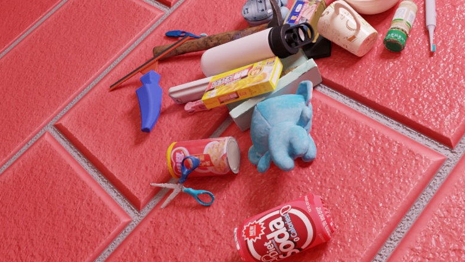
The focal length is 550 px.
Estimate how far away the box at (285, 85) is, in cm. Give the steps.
Edges: (230, 116), (315, 62)
Actual size parallel to the image plane ≈ 19.3 cm
Size in the image = √((315 − 230)² + (116 − 62)²) = 101 px
Depth = focal length × actual size ÷ size in the image = 550 × 19.3 ÷ 101 = 105.1 cm
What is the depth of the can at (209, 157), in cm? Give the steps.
Edges: (166, 160), (240, 154)
Actual size parallel to the image plane ≈ 13.4 cm
Size in the image = √((240 − 166)² + (160 − 154)²) = 74 px
Depth = focal length × actual size ÷ size in the image = 550 × 13.4 ÷ 74 = 99.6 cm
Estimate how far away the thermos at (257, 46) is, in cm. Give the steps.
Edges: (200, 64), (314, 32)
Actual size parallel to the image plane ≈ 23.7 cm
Size in the image = √((314 − 200)² + (64 − 32)²) = 118 px
Depth = focal length × actual size ÷ size in the image = 550 × 23.7 ÷ 118 = 110.5 cm
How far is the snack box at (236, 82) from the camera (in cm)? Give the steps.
Edges: (203, 94), (281, 71)
Actual size parallel to the image plane ≈ 15.3 cm
Size in the image = √((281 − 203)² + (94 − 71)²) = 81 px
Depth = focal length × actual size ÷ size in the image = 550 × 15.3 ÷ 81 = 103.9 cm
